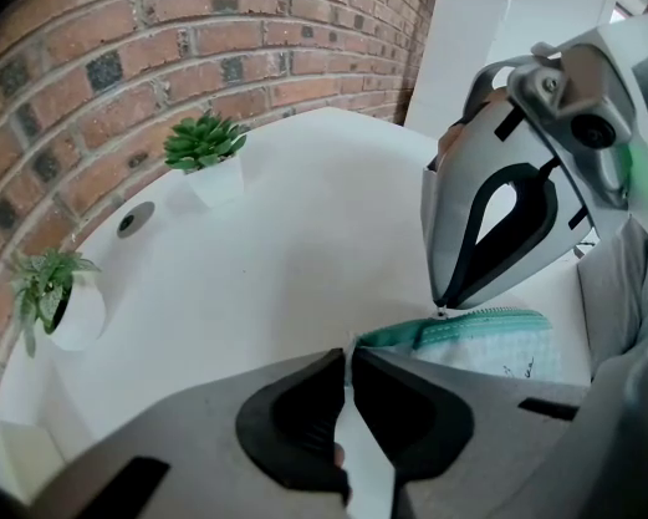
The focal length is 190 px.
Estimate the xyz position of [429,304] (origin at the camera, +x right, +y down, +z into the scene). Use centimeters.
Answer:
(8.1, 3.5, 13.0)

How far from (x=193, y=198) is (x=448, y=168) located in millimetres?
251

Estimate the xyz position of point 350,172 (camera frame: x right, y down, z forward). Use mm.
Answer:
(32, -112, 226)

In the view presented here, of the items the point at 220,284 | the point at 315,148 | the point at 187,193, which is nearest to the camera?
the point at 220,284

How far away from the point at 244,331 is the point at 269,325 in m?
0.018

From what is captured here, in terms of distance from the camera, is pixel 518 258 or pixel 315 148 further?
pixel 315 148

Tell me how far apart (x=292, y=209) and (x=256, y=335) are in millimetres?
121

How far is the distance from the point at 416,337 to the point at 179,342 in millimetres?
160

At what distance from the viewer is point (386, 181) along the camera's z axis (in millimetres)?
218

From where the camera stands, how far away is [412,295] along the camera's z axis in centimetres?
13.4

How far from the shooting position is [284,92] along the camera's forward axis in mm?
309

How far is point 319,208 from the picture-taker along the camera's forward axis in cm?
18.6

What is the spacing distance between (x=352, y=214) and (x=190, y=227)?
166mm

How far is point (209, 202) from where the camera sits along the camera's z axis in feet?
0.584

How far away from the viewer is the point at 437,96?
1.790 feet

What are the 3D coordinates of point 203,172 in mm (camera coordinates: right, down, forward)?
(-108, -76, 145)

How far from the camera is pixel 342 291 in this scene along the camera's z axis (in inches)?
5.39

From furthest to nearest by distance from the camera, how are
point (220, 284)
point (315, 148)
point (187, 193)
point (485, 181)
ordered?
point (315, 148), point (187, 193), point (220, 284), point (485, 181)

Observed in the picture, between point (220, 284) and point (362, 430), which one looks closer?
point (362, 430)

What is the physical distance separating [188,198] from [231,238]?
0.338 ft

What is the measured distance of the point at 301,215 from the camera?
0.592ft

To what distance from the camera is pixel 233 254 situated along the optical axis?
155mm

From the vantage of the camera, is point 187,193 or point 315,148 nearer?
point 187,193
